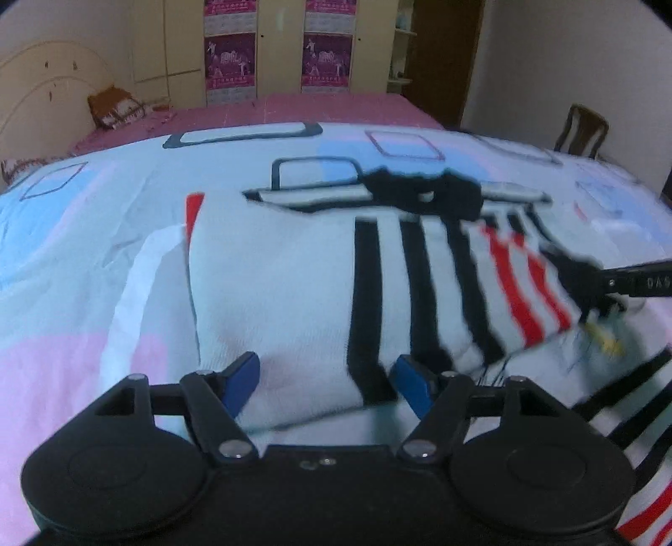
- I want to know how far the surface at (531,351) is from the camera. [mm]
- roughly 184 millimetres
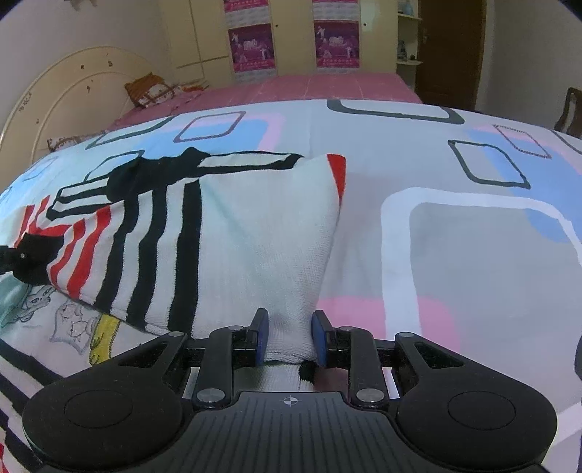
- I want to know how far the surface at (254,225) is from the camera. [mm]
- roughly 220 millimetres
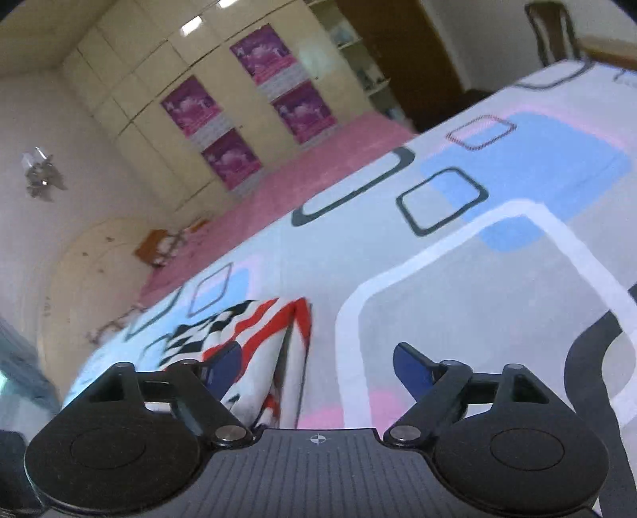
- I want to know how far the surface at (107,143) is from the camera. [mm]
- roughly 1976 millimetres
